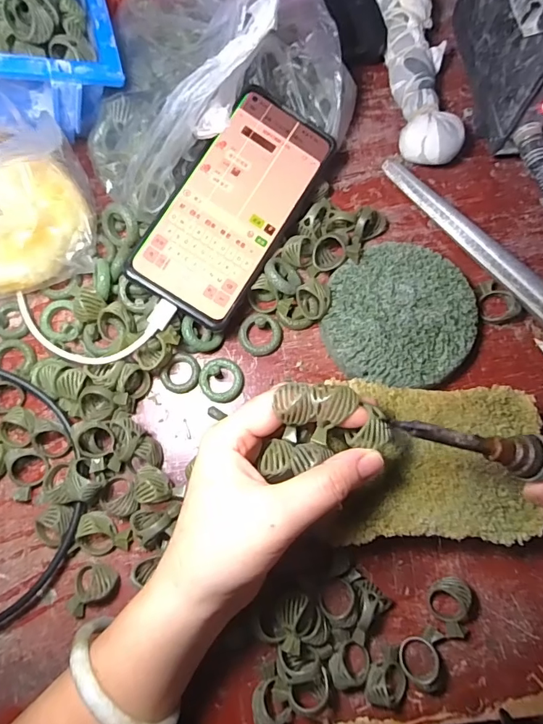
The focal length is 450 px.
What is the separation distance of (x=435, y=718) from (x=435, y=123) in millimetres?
394

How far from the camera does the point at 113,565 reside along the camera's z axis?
0.287 m

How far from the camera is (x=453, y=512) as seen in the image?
0.255 metres

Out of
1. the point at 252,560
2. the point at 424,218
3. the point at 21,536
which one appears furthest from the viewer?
the point at 424,218

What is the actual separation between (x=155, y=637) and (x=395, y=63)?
0.415 meters

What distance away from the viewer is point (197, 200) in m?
0.300

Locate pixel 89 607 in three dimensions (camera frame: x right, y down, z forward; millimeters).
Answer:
(-116, 156, 283)

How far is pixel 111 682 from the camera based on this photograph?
0.687 feet

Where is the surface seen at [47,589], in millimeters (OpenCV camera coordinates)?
(-143, 146, 284)

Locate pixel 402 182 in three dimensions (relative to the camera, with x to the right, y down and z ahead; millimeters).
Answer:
(100, -136, 342)

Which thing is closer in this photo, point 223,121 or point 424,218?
point 223,121

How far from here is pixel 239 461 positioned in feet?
0.731

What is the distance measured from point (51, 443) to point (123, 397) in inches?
2.45

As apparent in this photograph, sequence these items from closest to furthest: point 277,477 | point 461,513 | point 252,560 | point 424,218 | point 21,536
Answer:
point 252,560 → point 277,477 → point 461,513 → point 21,536 → point 424,218

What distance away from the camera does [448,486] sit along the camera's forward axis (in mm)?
258

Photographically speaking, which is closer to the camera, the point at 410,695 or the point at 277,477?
the point at 277,477

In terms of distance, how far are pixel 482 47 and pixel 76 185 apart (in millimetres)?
316

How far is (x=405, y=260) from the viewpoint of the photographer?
12.23 inches

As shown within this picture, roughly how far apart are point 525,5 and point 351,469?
1.032 ft

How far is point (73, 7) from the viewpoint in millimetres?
298

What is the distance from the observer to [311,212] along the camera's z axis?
1.050ft

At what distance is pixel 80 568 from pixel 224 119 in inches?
11.61

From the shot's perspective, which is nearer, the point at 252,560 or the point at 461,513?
the point at 252,560
